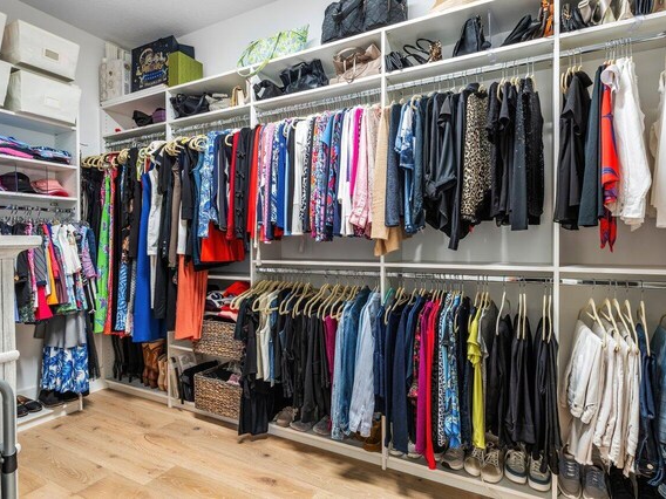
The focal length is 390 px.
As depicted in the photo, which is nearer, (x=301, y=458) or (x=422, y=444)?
(x=422, y=444)

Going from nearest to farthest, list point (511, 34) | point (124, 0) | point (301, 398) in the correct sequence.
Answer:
point (511, 34) < point (301, 398) < point (124, 0)

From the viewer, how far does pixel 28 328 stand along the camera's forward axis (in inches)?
119

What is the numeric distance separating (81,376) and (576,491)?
313cm

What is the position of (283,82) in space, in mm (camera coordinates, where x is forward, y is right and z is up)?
(2620, -328, 1110)

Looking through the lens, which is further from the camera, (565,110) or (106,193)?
(106,193)

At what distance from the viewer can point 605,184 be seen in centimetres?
151

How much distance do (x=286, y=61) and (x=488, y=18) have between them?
1.24 meters

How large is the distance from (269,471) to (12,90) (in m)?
2.90

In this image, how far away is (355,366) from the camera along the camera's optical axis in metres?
2.05

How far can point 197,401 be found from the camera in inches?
109

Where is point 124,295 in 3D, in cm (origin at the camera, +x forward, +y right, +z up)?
(297, -153, -34)

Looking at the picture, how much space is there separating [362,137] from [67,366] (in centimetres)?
258

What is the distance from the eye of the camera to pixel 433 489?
1987mm

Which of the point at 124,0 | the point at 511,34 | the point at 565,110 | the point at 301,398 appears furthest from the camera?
the point at 124,0

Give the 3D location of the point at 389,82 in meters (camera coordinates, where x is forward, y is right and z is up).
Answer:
(2.25, 0.33, 0.96)

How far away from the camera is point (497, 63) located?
2016 mm

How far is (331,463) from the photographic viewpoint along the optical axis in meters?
2.22

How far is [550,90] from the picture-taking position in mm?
2048

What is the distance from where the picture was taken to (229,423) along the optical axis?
2726mm

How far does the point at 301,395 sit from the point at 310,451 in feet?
1.30

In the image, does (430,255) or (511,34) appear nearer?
(511,34)

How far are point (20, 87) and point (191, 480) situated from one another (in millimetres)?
2669
